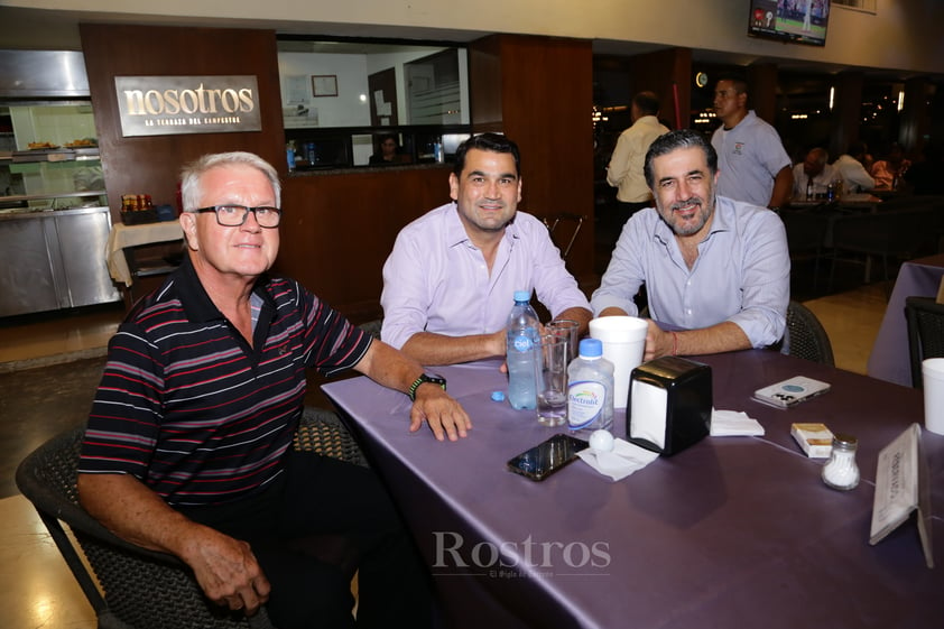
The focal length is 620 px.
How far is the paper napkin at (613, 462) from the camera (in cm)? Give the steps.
Endpoints: (578, 453), (658, 456)
Actual size: about 15.0 cm
Size in pixels = sqrt((658 - 578)^2 + (456 - 453)^2) = 80 px
Distance = focal length * actual size / size in pixels = 620 * 15.0 / 80 = 116.2 cm
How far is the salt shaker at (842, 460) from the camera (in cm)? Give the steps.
Endpoints: (840, 436), (840, 490)
Actual size: about 9.1 cm
Size in pixels = 490 - 436 = 54 px
Distance = focal length * actual size / size in pixels = 620 * 9.1 / 54 = 104.5 cm
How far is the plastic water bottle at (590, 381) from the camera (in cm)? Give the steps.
Endpoints: (588, 338), (587, 437)
Actual size: about 20.5 cm
Size in pixels = sqrt((588 - 587)^2 + (437 - 338)^2) = 99 px
Distance = focal length * actual size / size in pixels = 620 * 20.5 / 99 = 128.4 cm
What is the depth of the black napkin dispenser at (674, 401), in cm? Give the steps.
Endpoints: (669, 356), (669, 456)
Actual size: about 19.3 cm
Size in pixels = 456 - 356 = 100 px
Distance = focal length * actual size / size in pixels = 620 * 19.3 / 100 = 119.7 cm
